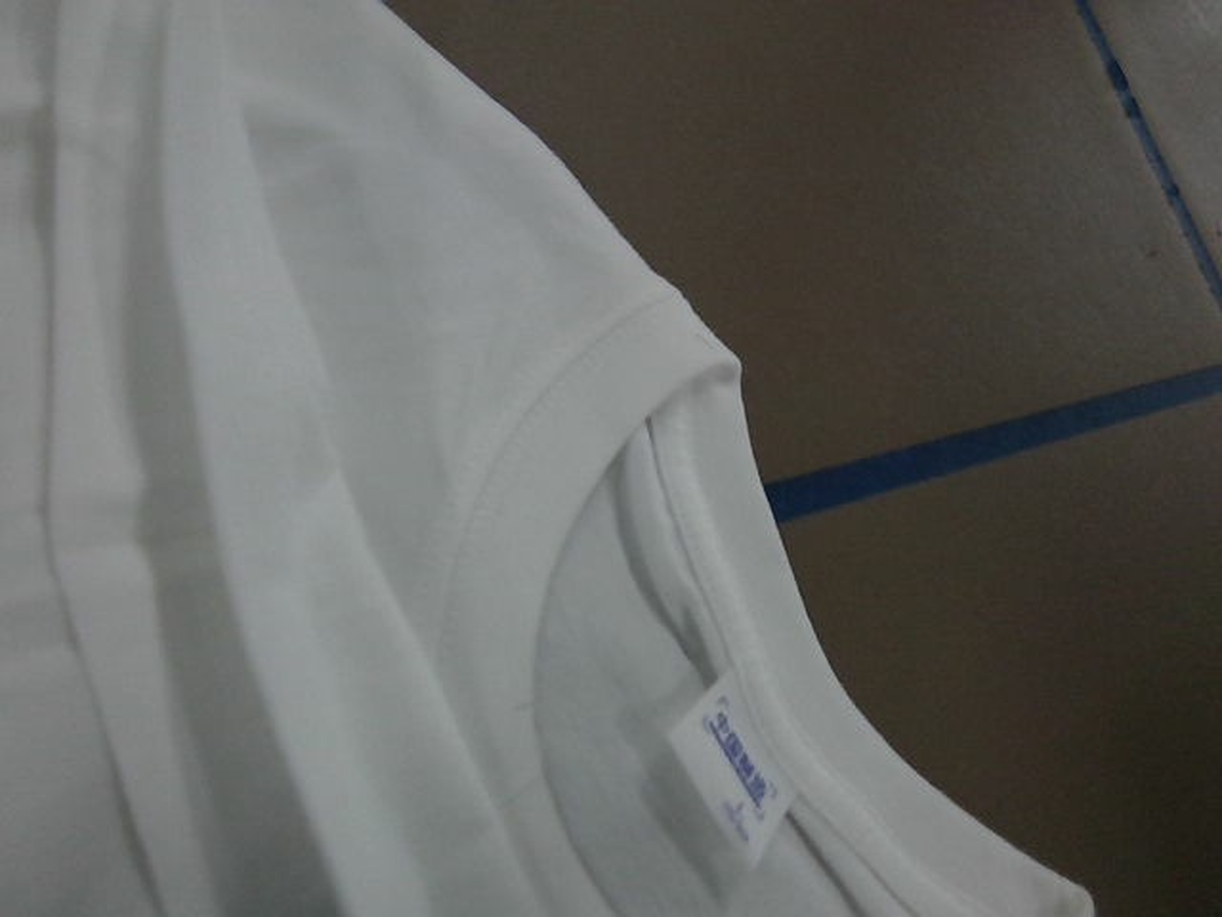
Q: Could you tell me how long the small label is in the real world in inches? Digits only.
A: 1.3
